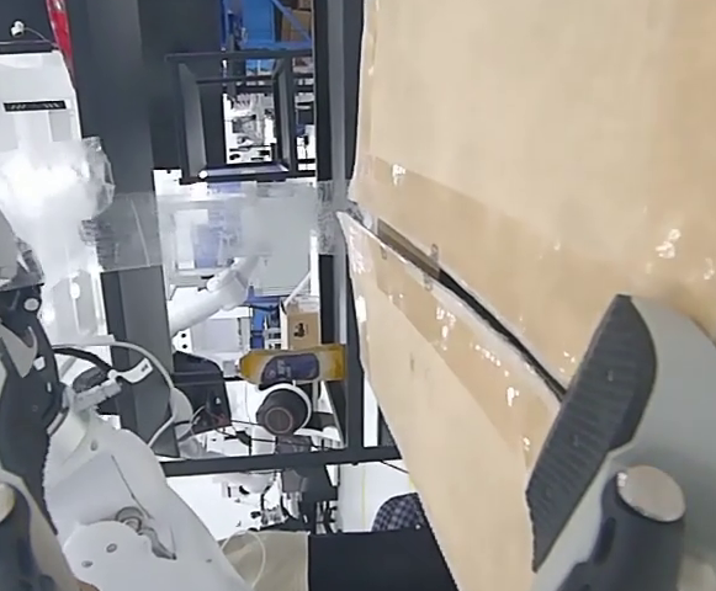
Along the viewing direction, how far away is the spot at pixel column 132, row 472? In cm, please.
41.2 cm.
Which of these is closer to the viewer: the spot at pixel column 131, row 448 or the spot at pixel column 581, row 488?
The spot at pixel column 581, row 488.
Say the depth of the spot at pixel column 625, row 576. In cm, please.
7.0 cm.
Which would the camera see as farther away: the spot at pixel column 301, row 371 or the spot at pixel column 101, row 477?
The spot at pixel column 301, row 371.
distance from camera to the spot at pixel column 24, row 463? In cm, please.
8.9 cm.
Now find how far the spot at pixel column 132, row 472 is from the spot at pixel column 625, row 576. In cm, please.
40.1 cm.
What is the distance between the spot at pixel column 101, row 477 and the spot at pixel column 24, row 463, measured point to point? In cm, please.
34.3 cm.
